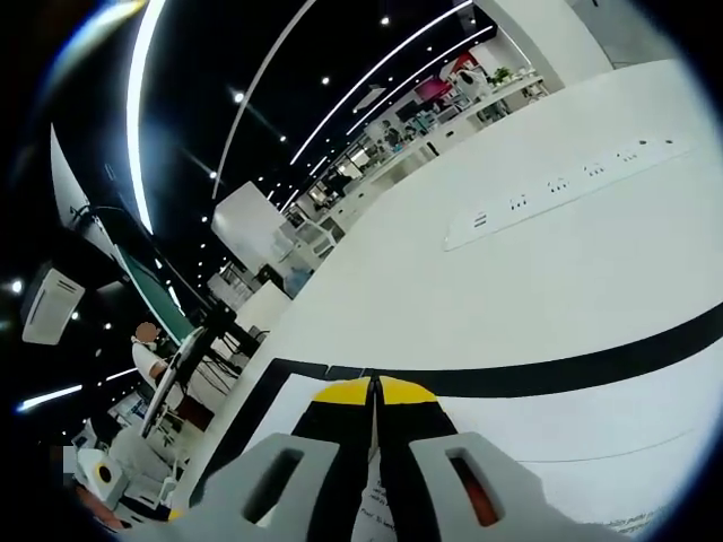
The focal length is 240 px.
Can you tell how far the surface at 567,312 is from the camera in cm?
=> 8.6 cm
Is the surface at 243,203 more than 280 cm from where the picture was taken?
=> yes
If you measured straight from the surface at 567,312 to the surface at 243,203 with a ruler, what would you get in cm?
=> 499.7 cm
